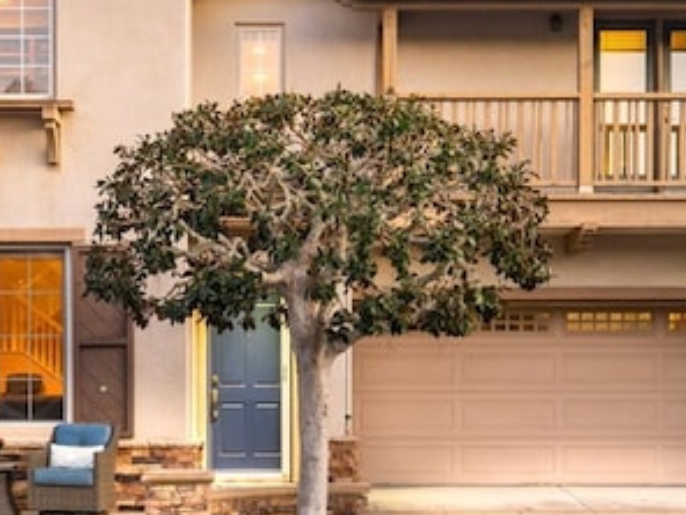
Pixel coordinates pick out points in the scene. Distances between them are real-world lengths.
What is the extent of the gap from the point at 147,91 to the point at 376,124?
15.0 ft

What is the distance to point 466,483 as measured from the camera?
56.0 ft

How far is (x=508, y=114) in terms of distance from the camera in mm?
16236

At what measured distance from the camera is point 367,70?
54.3 ft

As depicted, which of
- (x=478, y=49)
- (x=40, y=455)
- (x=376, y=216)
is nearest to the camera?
(x=376, y=216)

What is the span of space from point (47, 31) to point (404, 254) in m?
6.26

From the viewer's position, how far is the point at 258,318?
51.7ft

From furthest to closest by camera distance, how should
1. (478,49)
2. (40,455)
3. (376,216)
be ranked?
(478,49) → (40,455) → (376,216)

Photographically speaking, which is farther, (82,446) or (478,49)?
(478,49)

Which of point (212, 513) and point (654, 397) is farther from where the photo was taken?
point (654, 397)

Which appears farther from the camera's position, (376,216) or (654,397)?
(654,397)

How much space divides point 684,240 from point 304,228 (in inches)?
270

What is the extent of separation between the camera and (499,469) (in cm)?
1709

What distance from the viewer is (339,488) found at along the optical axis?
1243 centimetres

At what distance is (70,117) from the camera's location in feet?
49.6

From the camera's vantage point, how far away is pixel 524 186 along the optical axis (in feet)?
40.1

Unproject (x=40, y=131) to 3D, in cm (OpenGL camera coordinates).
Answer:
(-341, 142, -1516)

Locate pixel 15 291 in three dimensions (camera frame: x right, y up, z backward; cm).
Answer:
(-368, -38, -1505)

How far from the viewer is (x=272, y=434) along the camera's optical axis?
15.9 m

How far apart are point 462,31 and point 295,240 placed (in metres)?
6.55

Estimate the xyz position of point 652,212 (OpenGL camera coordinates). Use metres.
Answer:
(3.55, 0.52, -15.76)

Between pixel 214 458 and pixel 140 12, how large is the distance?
17.1 feet

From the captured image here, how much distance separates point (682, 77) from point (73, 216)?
772 centimetres
